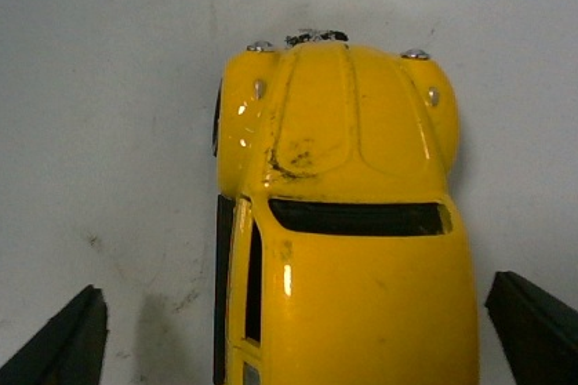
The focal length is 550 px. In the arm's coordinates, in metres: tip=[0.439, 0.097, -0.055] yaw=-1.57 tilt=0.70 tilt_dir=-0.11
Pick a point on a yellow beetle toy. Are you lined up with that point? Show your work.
Yellow beetle toy: pixel (346, 287)
Going straight down, the gripper lands at: (272, 291)
Error right in the image ≈ 0.009 m
Error up in the image ≈ 0.002 m
Image right, in the arm's axes = (cos(yaw), sin(yaw)) = (cos(-1.57), sin(-1.57)) = (0.001, -1.000)
Image up, in the arm's axes = (-sin(yaw), cos(yaw)) = (1.000, 0.001)
Move = error right × image right + error up × image up = 0.009 × (0.001, -1.000) + 0.002 × (1.000, 0.001) = (0.002, -0.009) m
New position = tip + move = (0.439, 0.097) + (0.002, -0.009) = (0.441, 0.088) m
Length of the move = √(0.002² + (-0.009)²) = 0.009 m
Lined up (within 0.02 m)? 0.009 < 0.02, so yes
